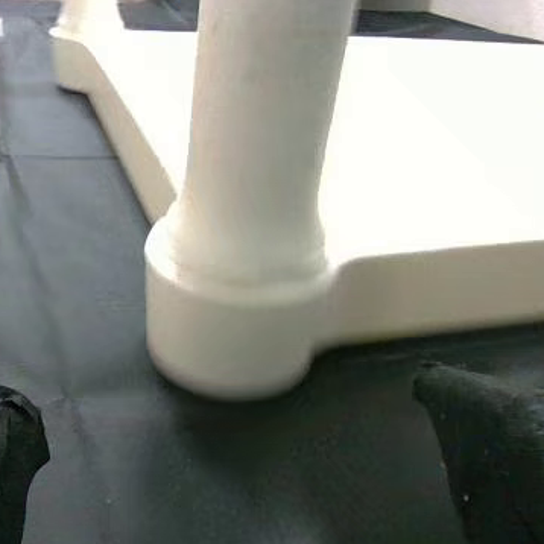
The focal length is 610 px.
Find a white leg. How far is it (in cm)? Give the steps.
Pixel: (90, 18)
Opposite edges: (50, 31), (120, 31)
Size in pixels = 120 - 50 = 70 px
Real size ~ 5.0 cm
Depth = focal length * real size / size in pixels = 610 * 5.0 / 70 = 43.6 cm
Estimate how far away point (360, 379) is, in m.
0.210
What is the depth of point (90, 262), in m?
0.261
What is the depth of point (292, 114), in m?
0.138
